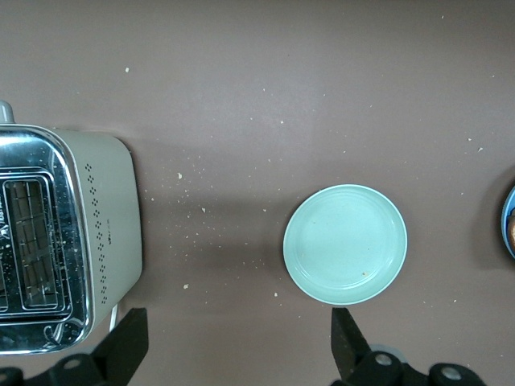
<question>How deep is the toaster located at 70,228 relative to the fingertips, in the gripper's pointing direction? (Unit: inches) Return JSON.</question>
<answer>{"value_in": 6.1}</answer>
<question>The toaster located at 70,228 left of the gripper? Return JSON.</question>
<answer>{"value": true}</answer>
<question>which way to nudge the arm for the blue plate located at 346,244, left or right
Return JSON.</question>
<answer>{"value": "right"}</answer>
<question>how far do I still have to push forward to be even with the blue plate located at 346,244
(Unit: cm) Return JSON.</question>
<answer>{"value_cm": 34.6}</answer>
